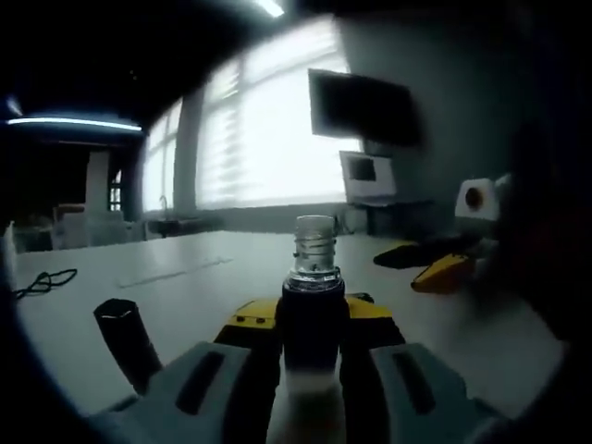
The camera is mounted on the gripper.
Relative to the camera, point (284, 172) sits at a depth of 146 cm.
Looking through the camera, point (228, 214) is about 177 cm away.
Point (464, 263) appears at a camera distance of 12 cm.
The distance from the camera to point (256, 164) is 159 cm.
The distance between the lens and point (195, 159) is 203 cm.
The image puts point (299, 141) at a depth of 139 cm.
